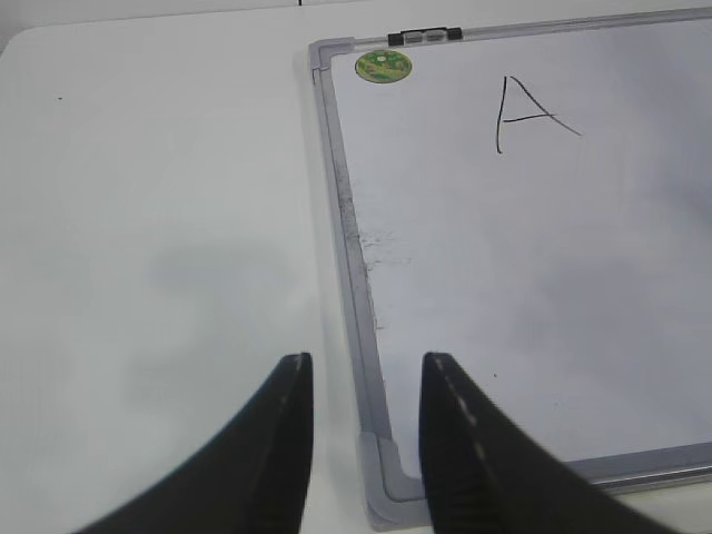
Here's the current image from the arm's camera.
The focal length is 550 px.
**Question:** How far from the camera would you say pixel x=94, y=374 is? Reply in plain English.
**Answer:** Relative to the camera, pixel x=94, y=374 sits at a depth of 34.3cm.

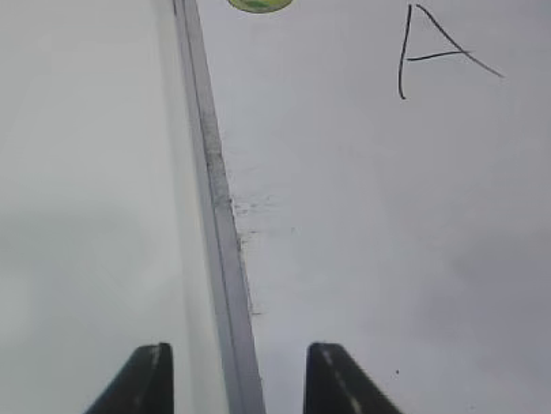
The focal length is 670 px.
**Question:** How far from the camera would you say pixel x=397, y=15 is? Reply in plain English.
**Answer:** Relative to the camera, pixel x=397, y=15 sits at a depth of 52.0cm.

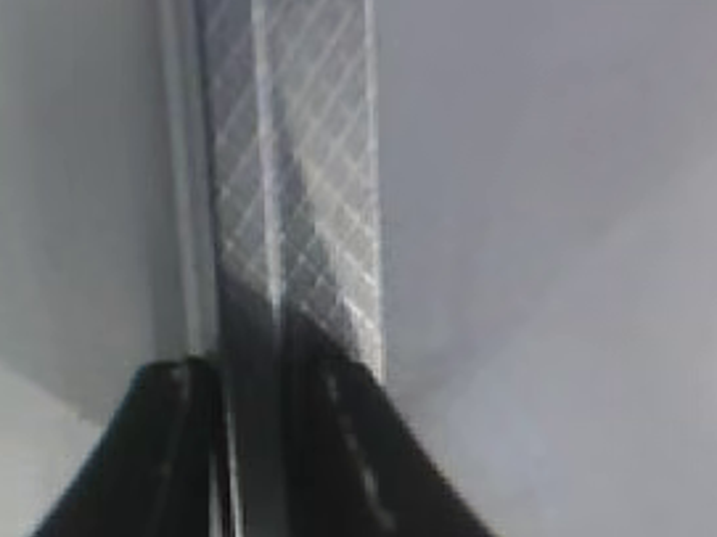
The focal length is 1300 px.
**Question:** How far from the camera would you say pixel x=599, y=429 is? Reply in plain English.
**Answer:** Relative to the camera, pixel x=599, y=429 sits at a depth of 15.4cm.

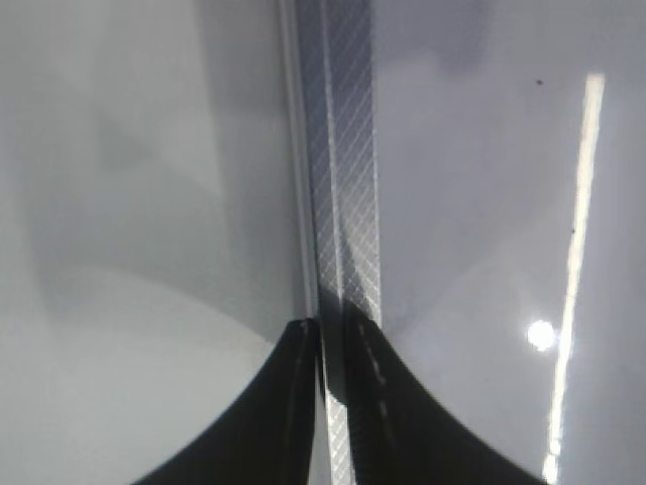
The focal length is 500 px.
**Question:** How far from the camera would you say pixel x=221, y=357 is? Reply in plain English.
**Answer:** Relative to the camera, pixel x=221, y=357 sits at a depth of 13.3cm.

